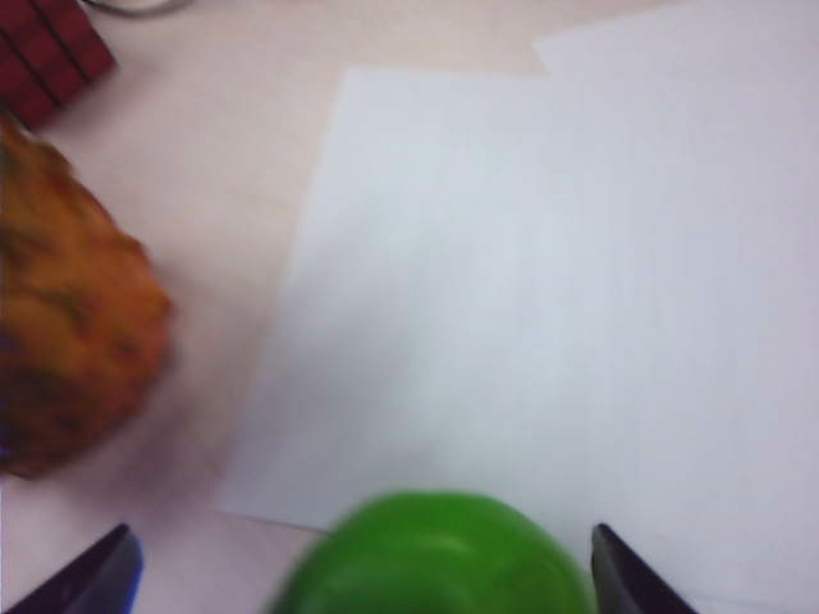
Prompt: Which way is the paper at (547, 307) from the fingertips, left or right, and how far?
Response: Right by 5.4 cm.

Prompt: How far must I translate sideways so my jaws align with the pineapple?
Response: Left by 8.3 cm.

Prompt: Compute the distance along the gripper's forward axis from the finger tips to the pineapple.
Response: 7.1 cm.

